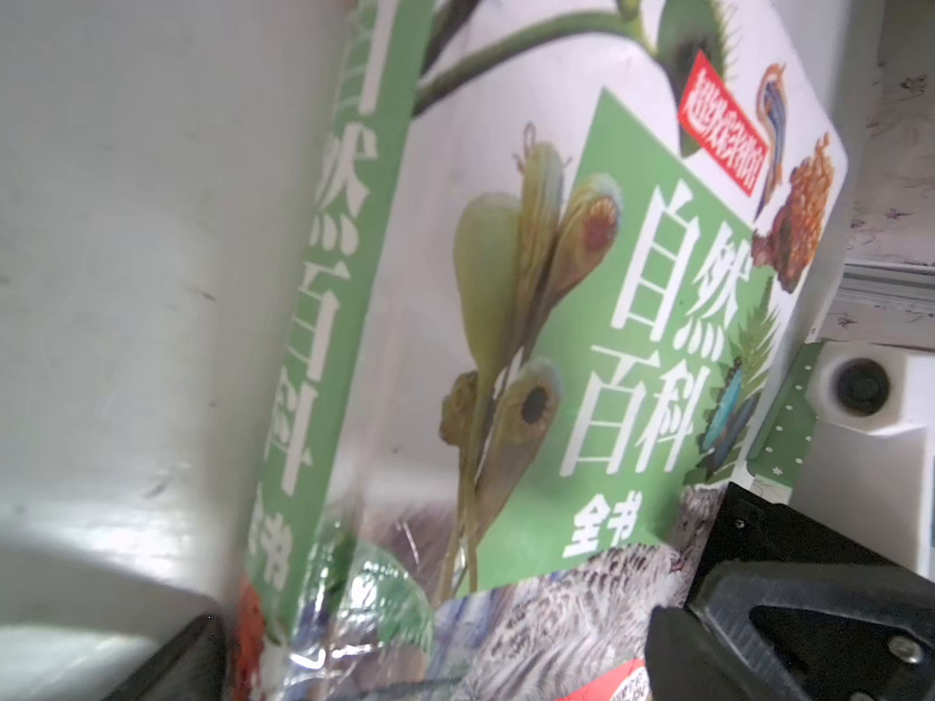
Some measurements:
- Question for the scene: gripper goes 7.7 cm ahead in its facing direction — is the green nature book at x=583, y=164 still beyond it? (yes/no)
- No
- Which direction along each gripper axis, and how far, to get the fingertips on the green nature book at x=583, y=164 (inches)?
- Right 1.2 in, up 3.4 in, forward 1.3 in
